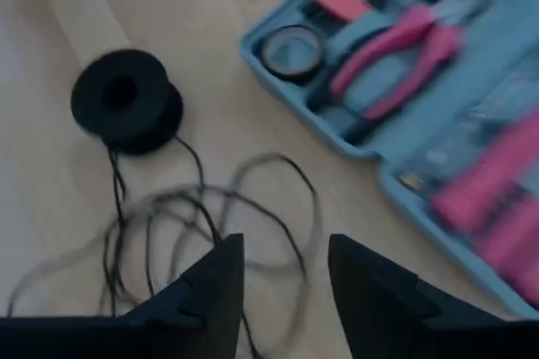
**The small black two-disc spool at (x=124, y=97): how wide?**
0.062 meters

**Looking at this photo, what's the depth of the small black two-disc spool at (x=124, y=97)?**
0.227 meters

